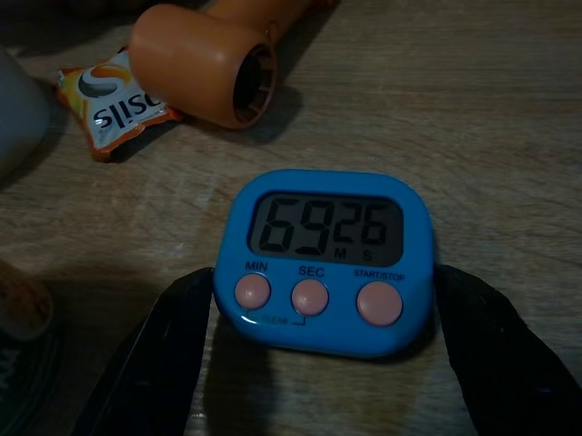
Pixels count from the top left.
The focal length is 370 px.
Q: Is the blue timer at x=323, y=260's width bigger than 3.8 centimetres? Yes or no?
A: Yes
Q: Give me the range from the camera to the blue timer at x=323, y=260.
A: Approx. 11.0 centimetres
